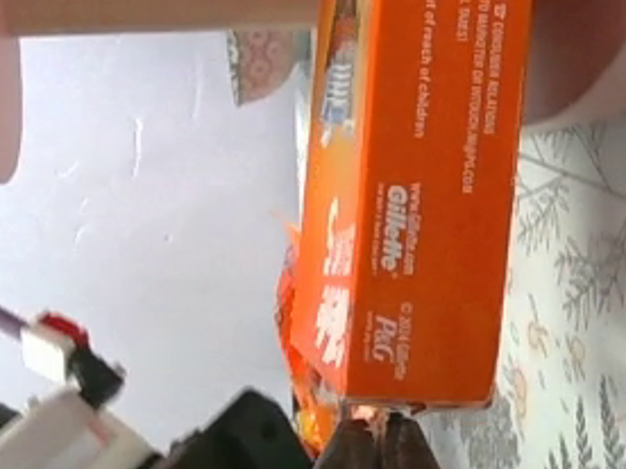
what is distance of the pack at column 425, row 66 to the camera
Around 12.9 centimeters.
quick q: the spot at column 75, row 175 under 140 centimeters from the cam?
Yes.
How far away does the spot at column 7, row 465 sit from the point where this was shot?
Approximately 30.1 centimeters.
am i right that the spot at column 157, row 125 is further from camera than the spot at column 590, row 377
Yes.
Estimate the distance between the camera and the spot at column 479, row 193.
The camera is 12.8 centimeters from the spot at column 479, row 193.
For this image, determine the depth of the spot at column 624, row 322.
Depth: 22.1 centimeters.
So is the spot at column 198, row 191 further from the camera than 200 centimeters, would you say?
No.
